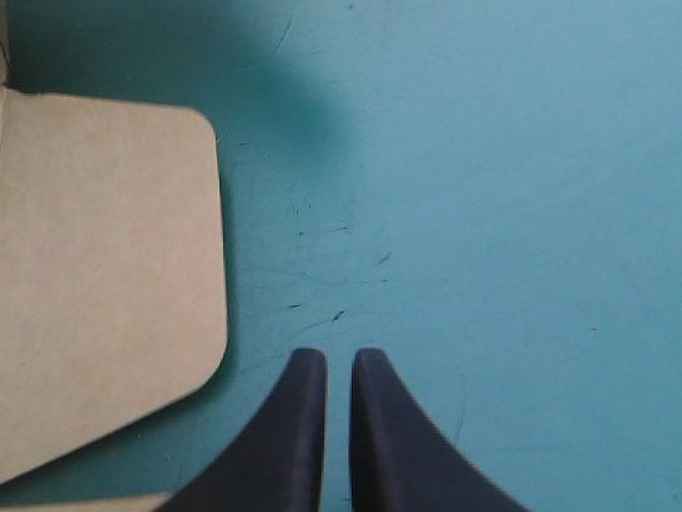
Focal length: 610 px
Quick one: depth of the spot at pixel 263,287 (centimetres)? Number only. 25.4
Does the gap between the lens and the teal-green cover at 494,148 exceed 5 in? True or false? True.
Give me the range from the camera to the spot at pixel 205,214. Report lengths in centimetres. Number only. 26.5
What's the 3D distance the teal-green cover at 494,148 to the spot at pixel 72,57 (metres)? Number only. 0.215
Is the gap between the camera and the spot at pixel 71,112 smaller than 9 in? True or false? False.
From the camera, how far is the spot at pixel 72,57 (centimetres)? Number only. 31.1
